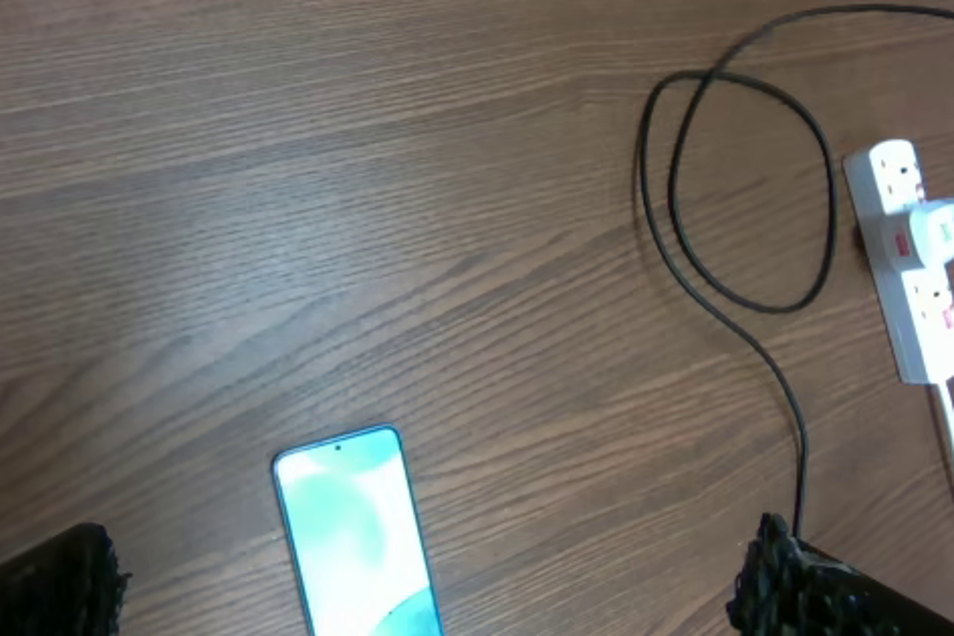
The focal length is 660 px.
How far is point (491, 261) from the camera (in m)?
0.43
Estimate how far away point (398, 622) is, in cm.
38.6
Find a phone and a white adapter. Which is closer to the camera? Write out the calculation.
Phone: pixel (339, 477), depth ≈ 37.7 cm
White adapter: pixel (912, 237), depth ≈ 50.5 cm
Depths: 37.7 < 50.5
Closer to the camera: phone
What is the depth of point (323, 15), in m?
0.40
